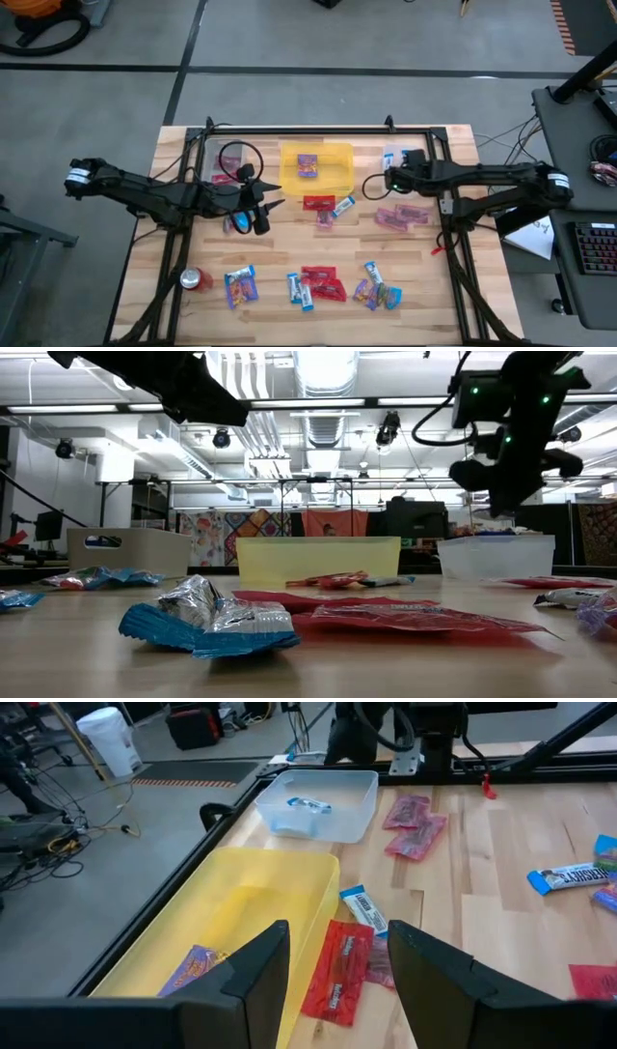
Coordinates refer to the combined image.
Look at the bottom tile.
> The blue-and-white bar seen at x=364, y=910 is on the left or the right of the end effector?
right
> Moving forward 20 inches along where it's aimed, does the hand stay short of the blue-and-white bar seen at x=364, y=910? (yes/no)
no
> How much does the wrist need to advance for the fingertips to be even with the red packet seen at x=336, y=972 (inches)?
6.9 inches
